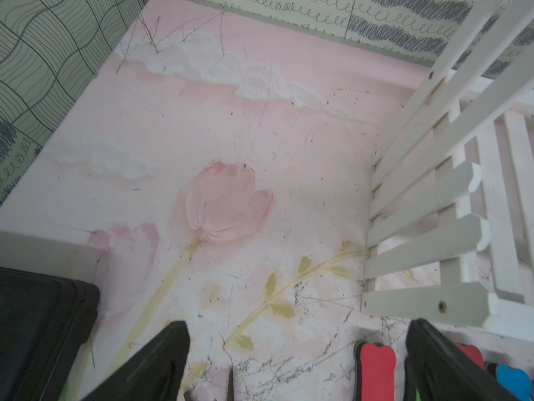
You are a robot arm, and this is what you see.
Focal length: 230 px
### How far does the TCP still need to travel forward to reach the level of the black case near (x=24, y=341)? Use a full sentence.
The axial distance from the jaws to the black case near (x=24, y=341) is 2.0 inches.

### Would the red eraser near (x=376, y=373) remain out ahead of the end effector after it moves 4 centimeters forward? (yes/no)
yes

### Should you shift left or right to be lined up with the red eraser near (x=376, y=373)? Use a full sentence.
To center on the red eraser near (x=376, y=373), the arm must translate right.

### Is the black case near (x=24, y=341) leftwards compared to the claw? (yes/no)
yes

